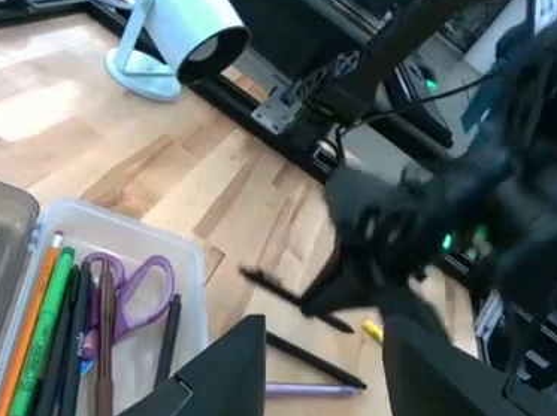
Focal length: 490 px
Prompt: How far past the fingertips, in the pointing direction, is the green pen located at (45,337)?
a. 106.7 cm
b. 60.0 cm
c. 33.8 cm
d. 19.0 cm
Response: d.

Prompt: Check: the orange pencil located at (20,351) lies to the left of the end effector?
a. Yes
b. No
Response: a.

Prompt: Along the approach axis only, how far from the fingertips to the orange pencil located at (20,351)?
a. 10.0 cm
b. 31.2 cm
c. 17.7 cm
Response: c.

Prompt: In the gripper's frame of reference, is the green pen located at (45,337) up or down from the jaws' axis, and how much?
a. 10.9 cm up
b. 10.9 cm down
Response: b.

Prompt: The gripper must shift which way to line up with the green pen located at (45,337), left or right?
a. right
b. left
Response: b.

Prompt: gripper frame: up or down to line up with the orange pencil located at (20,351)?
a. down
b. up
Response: a.

